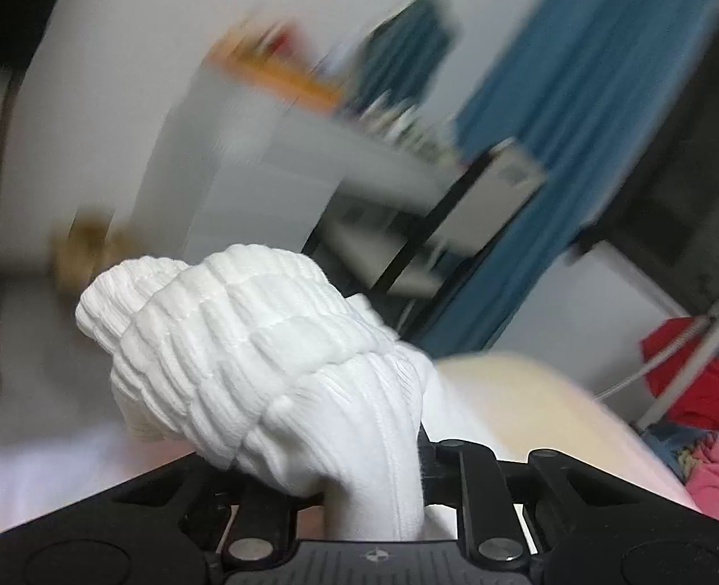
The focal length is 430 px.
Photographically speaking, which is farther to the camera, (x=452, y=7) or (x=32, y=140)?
(x=452, y=7)

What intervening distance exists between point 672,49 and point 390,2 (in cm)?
121.8

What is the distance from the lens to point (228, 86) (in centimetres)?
91.6

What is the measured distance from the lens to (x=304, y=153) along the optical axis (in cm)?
103.3

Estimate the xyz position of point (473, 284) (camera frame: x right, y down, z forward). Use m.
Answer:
(0.504, -0.037, 1.855)

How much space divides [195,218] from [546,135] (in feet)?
4.904

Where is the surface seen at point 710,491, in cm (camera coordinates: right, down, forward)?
(113.0, 62.5, 91.2)

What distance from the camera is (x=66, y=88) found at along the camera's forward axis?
33.03 inches

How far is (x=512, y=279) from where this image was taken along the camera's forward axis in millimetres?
1758

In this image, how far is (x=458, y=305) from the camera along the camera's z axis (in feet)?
6.228

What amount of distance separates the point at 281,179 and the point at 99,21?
68.8cm

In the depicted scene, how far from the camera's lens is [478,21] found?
1.514 m

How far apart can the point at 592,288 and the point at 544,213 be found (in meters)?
0.377

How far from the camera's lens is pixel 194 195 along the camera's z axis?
977mm

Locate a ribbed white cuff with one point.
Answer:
[259, 359]

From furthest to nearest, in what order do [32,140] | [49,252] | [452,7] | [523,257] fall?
1. [523,257]
2. [452,7]
3. [49,252]
4. [32,140]

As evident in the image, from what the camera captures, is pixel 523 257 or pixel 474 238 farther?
pixel 523 257

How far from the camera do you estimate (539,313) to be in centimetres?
175.4
